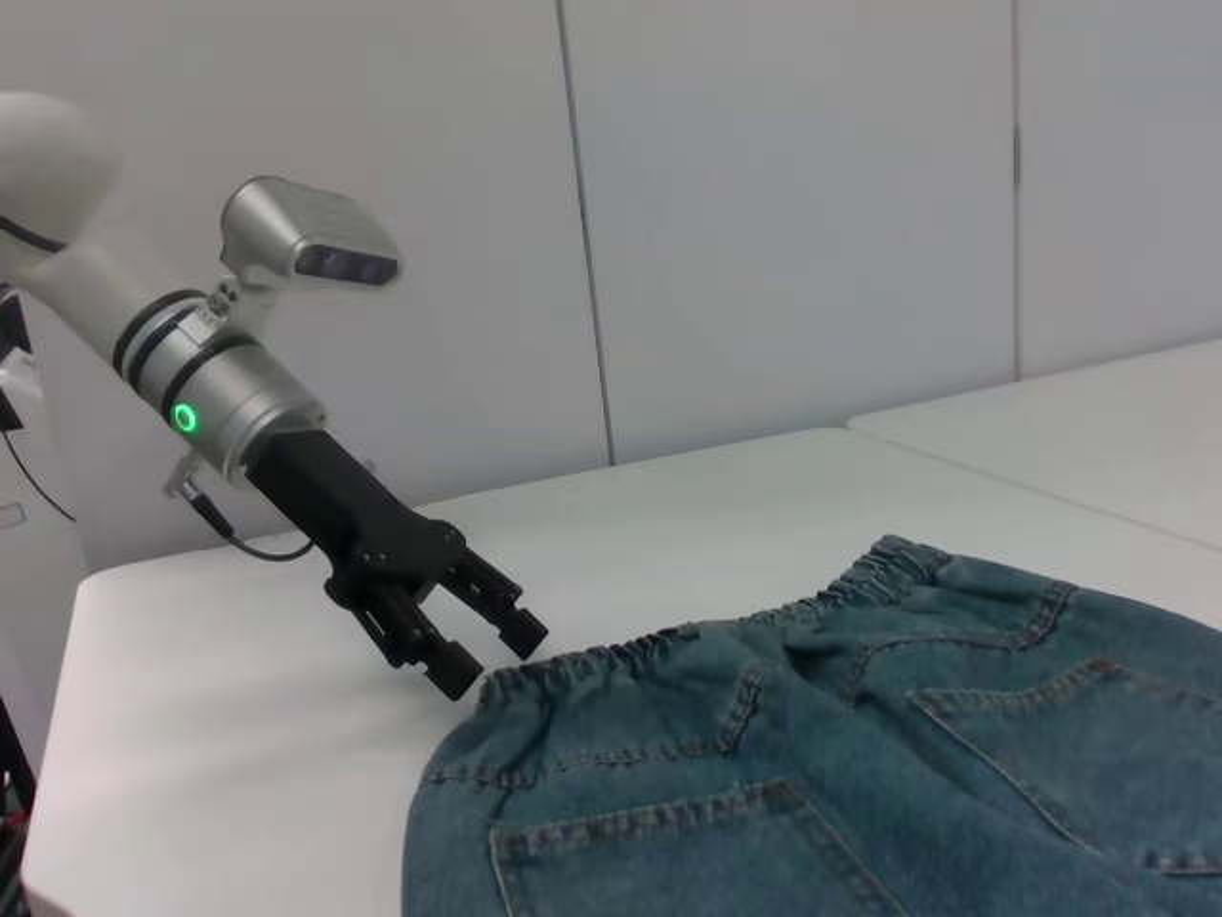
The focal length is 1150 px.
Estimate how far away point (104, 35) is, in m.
0.737
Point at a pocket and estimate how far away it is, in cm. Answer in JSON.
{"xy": [753, 849], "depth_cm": 41.6}
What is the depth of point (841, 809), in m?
0.426
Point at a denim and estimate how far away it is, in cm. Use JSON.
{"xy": [944, 736], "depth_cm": 46.3}
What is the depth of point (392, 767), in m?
0.498
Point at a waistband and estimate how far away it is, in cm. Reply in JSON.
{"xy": [898, 564], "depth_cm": 63.2}
